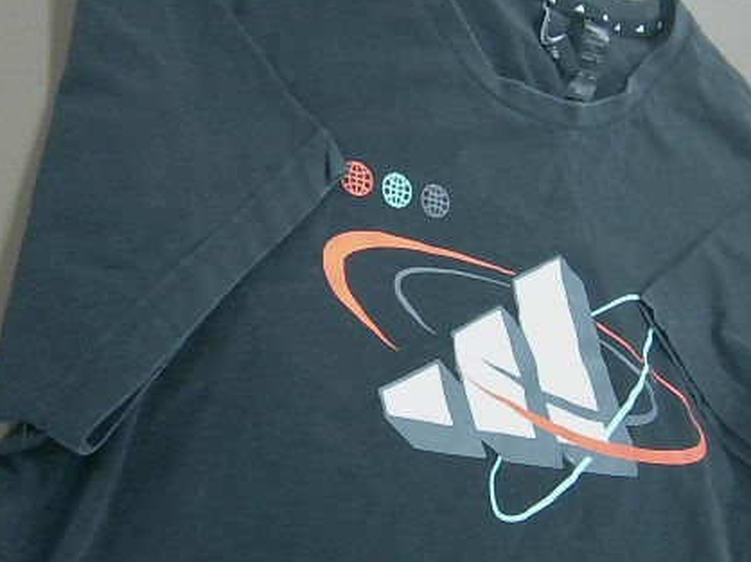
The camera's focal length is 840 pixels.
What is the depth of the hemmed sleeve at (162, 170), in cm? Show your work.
True size: about 12.1 cm
Edges: (46, 143), (315, 206)
Apparent size = sqrt((315 - 46)^2 + (206 - 143)^2) = 276 px
Distance = focal length * true size / apparent size = 840 * 12.1 / 276 = 36.8 cm
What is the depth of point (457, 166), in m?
0.44
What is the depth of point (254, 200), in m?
0.38
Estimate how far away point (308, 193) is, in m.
0.40
